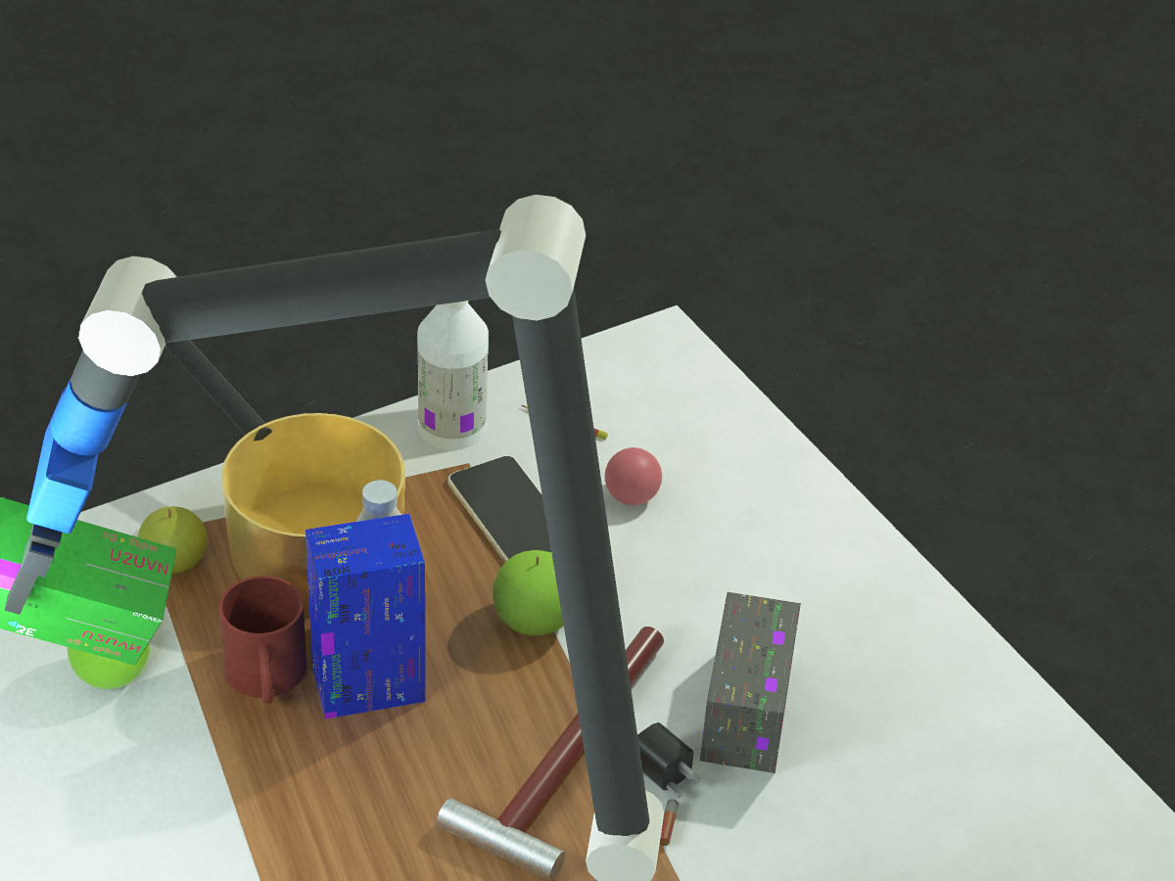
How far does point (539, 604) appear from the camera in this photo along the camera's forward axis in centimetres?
208.0

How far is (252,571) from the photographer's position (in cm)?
213.7

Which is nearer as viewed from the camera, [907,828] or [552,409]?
[552,409]

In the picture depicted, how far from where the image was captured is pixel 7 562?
162.4cm

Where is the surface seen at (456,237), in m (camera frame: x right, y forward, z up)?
(-0.081, 1.420, 0.125)

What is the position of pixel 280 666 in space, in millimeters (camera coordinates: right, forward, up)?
(-272, 2036, -200)

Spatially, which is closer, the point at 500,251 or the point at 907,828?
the point at 500,251

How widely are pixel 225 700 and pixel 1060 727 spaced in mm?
751

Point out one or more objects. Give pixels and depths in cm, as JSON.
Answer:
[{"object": "pot", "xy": [290, 477], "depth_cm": 224.3}, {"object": "bottle", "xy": [452, 377], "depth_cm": 225.2}]

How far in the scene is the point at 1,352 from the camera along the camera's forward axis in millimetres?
3716

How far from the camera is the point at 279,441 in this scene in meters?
2.209

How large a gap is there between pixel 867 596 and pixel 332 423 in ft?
1.763

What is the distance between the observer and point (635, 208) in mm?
4089

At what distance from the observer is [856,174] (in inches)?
165.20

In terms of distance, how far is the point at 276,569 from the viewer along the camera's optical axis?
211.4cm

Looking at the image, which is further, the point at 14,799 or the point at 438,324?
the point at 438,324

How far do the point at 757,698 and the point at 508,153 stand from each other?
2360mm

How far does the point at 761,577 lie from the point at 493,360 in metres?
1.609
